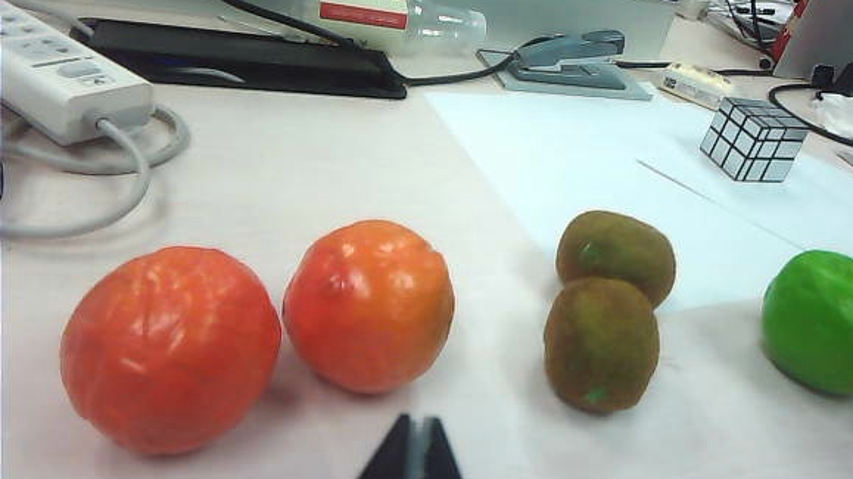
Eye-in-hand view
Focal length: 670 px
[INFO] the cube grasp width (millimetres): 83
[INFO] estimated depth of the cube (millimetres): 598
